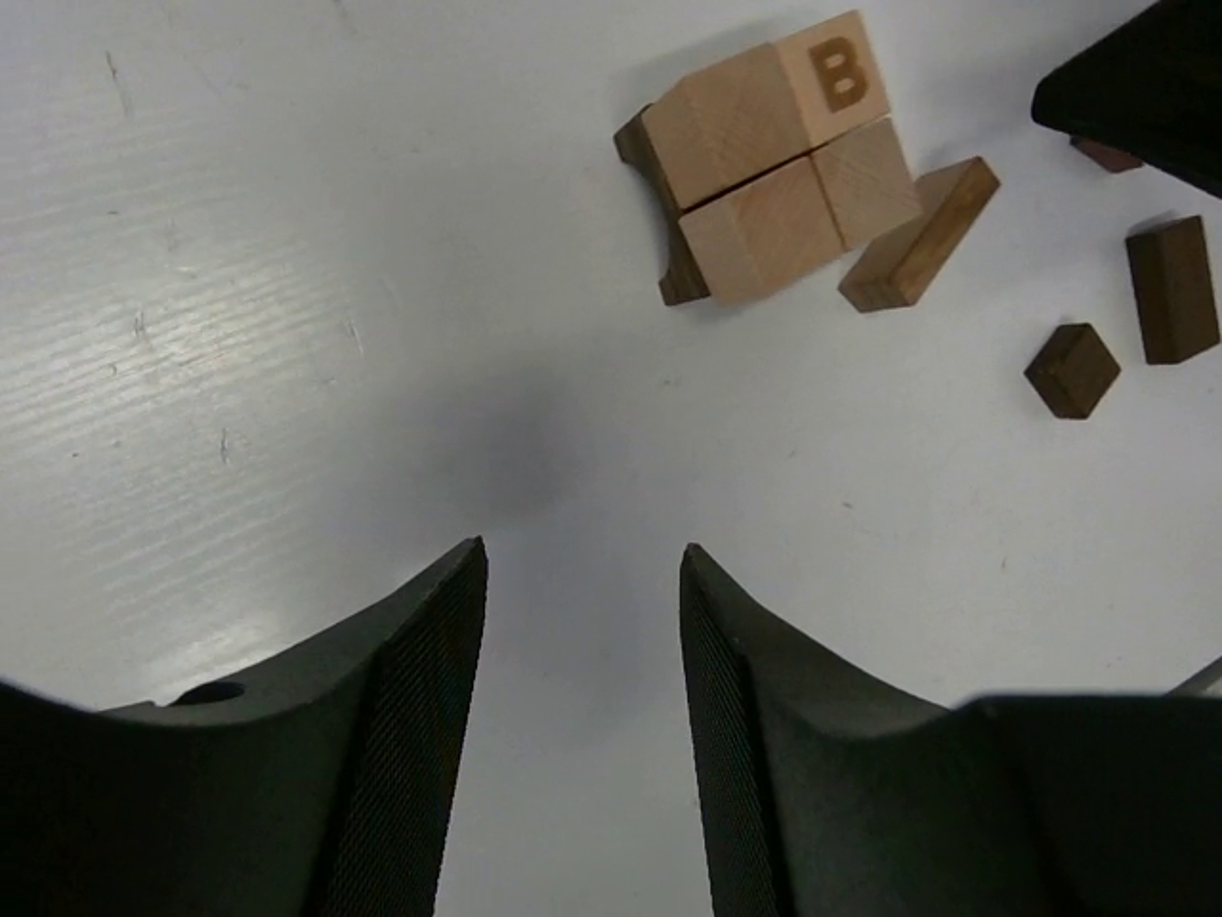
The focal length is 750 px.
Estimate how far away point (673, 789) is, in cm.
28.1
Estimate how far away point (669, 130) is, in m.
0.209
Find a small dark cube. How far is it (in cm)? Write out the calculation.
Pixel: (1075, 367)
Opposite edges: (1045, 401), (1103, 343)
Size in pixels = sqrt((1103 - 1045)**2 + (401 - 343)**2) = 82 px
Real size ~ 3.3 cm
Depth = focal length * real size / size in pixels = 750 * 3.3 / 82 = 30.2 cm
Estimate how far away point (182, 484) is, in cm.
21.7
